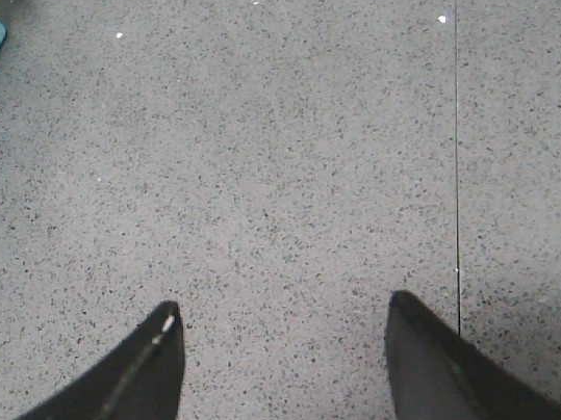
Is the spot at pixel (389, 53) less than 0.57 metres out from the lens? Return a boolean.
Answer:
true
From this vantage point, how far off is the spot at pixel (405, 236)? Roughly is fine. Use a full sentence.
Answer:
The spot at pixel (405, 236) lies at roughly 0.31 metres from the camera.
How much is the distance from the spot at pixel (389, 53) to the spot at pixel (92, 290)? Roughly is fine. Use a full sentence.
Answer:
The distance from the spot at pixel (389, 53) to the spot at pixel (92, 290) is 0.27 metres.
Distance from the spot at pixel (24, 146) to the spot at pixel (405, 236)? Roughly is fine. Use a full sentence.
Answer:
The estimated distance from the spot at pixel (24, 146) to the spot at pixel (405, 236) is 0.32 metres.
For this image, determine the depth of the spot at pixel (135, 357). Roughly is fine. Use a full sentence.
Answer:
The camera sees the spot at pixel (135, 357) at a depth of 0.09 metres.
